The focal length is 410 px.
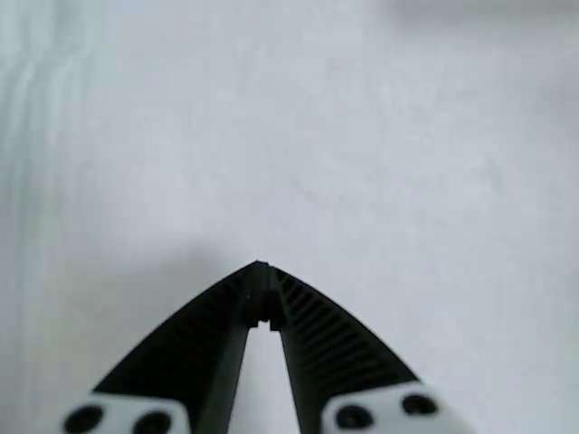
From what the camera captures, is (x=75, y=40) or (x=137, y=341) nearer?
(x=137, y=341)

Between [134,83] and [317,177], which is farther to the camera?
[134,83]

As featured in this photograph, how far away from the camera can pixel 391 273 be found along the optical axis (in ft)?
0.523

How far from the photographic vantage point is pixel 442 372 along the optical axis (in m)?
0.150

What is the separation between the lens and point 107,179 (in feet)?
0.595

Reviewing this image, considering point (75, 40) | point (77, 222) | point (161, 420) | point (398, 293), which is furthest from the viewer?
point (75, 40)

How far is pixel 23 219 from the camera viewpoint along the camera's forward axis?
7.14 inches

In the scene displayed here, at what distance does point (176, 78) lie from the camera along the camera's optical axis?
0.622 feet

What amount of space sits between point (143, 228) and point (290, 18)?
117 mm

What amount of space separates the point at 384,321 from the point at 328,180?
0.198 feet

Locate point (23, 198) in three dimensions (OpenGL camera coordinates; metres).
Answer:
(-0.120, 0.008, -0.184)

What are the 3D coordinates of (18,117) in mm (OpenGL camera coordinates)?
(-129, 47, -194)

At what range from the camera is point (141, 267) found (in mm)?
171

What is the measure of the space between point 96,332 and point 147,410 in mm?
107

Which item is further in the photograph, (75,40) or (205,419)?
(75,40)

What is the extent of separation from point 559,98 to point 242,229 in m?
0.141

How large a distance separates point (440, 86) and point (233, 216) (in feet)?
0.340

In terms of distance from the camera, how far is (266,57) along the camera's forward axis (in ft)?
0.614

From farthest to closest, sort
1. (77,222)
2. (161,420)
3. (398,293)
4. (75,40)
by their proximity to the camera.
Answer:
1. (75,40)
2. (77,222)
3. (398,293)
4. (161,420)

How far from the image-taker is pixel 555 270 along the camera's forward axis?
15.3 centimetres

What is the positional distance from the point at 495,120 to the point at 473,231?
0.048 meters

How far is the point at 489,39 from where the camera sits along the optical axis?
0.177 m

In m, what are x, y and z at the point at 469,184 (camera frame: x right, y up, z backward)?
(0.071, 0.013, -0.163)
